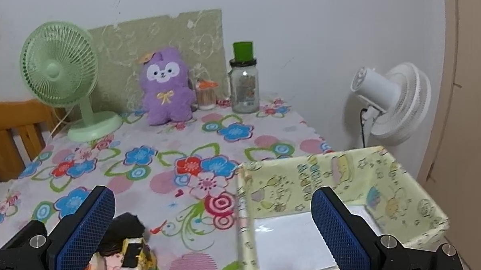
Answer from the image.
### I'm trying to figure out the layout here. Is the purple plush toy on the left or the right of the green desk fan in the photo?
Right

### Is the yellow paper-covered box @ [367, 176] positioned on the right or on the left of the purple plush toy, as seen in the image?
Right

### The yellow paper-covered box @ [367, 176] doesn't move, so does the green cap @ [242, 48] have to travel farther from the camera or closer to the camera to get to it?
Closer

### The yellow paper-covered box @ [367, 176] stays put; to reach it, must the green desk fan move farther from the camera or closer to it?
Closer

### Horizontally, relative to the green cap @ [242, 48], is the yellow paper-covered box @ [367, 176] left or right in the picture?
Right

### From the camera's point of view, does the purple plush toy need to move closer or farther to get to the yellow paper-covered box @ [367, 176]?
Closer

